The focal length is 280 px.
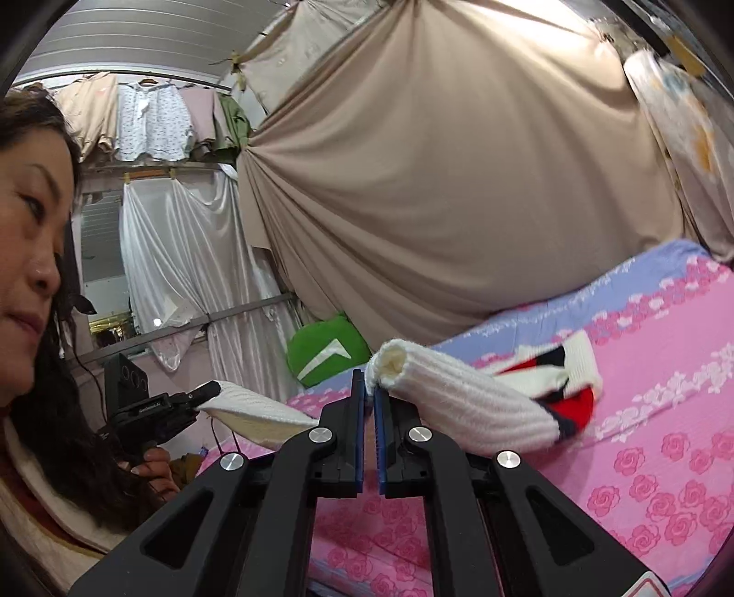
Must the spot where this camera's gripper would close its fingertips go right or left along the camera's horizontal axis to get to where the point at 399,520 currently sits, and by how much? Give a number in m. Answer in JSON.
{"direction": "right", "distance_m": 0.039}

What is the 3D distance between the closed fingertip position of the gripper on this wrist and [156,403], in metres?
0.256

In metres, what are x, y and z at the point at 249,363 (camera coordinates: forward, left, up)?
(1.041, 0.464, -0.242)

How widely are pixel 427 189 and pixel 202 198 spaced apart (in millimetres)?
1020

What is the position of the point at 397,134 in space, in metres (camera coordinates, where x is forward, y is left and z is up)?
(0.750, -0.095, 0.510)

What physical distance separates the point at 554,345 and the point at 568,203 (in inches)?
14.77

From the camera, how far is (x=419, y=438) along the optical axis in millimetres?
75

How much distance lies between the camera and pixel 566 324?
504 mm

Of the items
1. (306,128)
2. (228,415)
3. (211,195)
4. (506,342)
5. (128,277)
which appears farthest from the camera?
(211,195)

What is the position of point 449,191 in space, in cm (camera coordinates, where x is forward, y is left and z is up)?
(72.4, -23.3, 31.1)

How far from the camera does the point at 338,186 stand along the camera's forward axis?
905 mm

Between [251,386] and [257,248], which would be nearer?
[251,386]

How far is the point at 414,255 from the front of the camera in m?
0.869

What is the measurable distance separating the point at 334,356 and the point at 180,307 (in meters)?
0.651

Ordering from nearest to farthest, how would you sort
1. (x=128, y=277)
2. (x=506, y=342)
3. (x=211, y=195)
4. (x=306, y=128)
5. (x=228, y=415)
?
(x=228, y=415)
(x=506, y=342)
(x=128, y=277)
(x=306, y=128)
(x=211, y=195)

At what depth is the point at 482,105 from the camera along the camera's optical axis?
1.928 feet

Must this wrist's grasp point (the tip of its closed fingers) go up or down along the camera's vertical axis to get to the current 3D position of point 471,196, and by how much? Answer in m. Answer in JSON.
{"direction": "up", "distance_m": 0.325}

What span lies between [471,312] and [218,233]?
42.48 inches

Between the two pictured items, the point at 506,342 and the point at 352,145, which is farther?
the point at 352,145

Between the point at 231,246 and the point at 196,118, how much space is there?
797 millimetres

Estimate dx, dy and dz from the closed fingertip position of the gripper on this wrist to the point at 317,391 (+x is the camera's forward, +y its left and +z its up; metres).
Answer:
(0.884, 0.183, -0.298)

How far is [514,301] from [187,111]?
5.427ft

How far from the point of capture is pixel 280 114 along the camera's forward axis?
38.80 inches

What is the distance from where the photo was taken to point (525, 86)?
19.58 inches

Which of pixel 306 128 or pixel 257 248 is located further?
pixel 257 248

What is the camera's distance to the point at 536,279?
67.8 centimetres

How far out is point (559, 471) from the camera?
207mm
